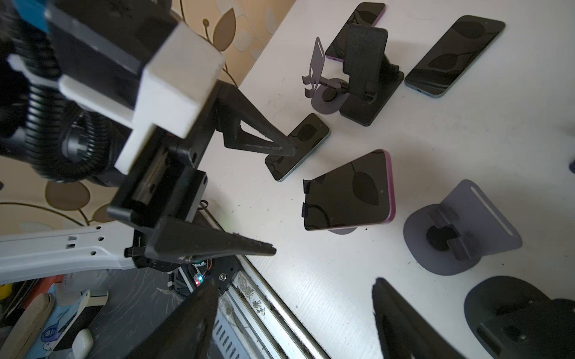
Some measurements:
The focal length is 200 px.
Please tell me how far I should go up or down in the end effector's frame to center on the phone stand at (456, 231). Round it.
Down: 7 cm.

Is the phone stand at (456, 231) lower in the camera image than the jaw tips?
No.

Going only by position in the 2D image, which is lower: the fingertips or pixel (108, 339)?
Pixel (108, 339).

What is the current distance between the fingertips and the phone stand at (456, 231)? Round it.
23 cm.

